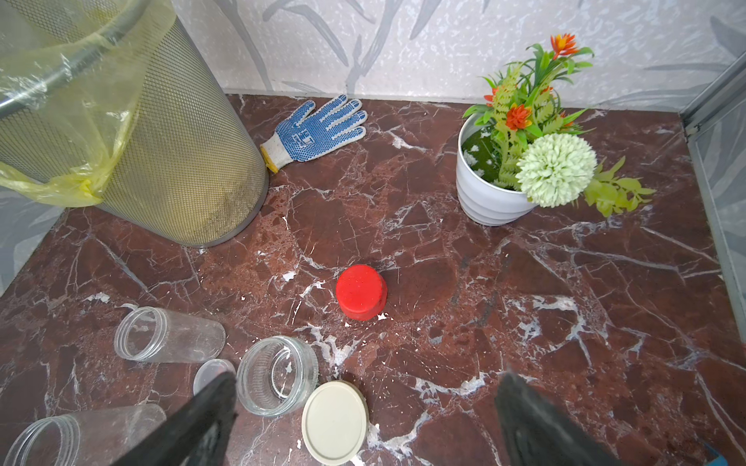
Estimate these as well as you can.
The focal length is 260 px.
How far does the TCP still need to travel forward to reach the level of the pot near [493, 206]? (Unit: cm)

24.3

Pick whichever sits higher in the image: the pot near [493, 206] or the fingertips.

the pot near [493, 206]

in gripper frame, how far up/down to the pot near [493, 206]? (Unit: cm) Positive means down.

+2.8

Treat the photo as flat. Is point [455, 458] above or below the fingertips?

below

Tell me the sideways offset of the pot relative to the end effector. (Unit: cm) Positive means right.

+15.8

